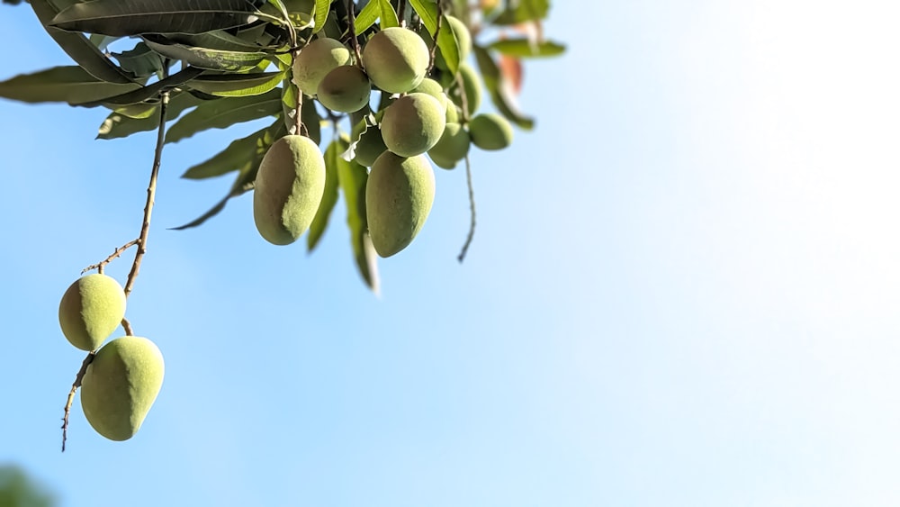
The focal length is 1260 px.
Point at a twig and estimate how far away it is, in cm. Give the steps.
Pixel: (138, 255)
Edge pixels: (65, 449), (167, 66)
Apparent span = sqrt((167 - 65)^2 + (449 - 66)^2) = 396 px
True span ≈ 29.8 cm
Distance from the camera = focal length * true span / apparent span = 1260 * 29.8 / 396 = 94.8 cm
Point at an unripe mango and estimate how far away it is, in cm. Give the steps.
Pixel: (288, 189)
Edge pixels: (274, 244), (301, 136)
Apparent span = sqrt((301 - 274)^2 + (244 - 136)^2) = 111 px
True span ≈ 8.2 cm
Distance from the camera = focal length * true span / apparent span = 1260 * 8.2 / 111 = 93.1 cm
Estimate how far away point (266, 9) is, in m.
0.993
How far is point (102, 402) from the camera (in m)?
0.925
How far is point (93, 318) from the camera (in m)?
0.928
